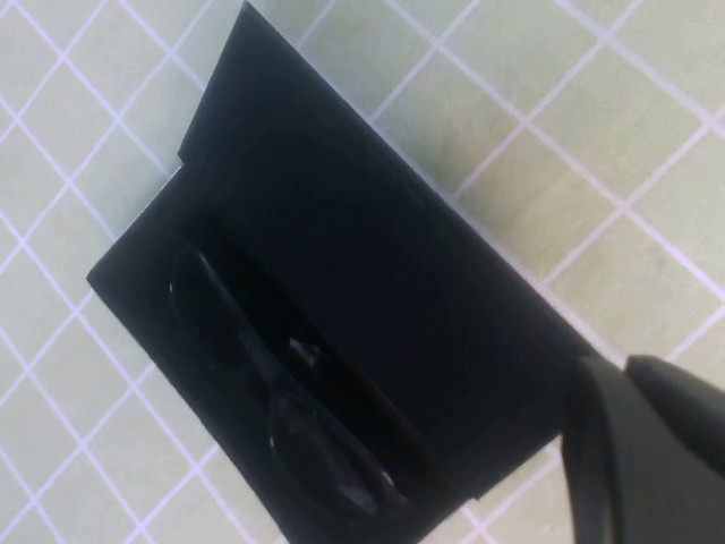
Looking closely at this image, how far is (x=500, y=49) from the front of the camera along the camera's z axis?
0.272 metres

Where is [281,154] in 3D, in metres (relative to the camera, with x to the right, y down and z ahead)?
(-0.028, -0.046, 0.241)

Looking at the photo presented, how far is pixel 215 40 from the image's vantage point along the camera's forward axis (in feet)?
1.051

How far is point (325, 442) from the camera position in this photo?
0.247 metres

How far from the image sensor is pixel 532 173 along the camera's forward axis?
0.265 metres

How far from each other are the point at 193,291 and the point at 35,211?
13.8cm

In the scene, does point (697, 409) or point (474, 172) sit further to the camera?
point (474, 172)

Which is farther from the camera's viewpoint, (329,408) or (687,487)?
(329,408)

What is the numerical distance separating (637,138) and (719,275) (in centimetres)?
5.7

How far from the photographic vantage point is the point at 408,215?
0.217m

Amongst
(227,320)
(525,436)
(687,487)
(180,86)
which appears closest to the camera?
(687,487)

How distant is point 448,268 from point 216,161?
102 millimetres

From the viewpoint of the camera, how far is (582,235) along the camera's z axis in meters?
0.258

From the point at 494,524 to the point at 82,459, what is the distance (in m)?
0.193

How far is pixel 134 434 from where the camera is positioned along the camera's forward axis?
31.8 centimetres

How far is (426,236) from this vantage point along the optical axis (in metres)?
0.215

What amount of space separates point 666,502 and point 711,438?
0.021 meters

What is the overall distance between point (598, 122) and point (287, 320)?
137 mm

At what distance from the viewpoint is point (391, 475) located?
0.238 m

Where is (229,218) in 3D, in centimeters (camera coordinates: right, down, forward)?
(-5.0, -2.6, 26.2)

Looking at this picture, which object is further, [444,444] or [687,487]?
[444,444]

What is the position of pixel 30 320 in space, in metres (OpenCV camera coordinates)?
(-0.165, 0.017, 0.346)

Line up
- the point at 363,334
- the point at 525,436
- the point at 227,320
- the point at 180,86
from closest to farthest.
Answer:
the point at 525,436
the point at 363,334
the point at 227,320
the point at 180,86
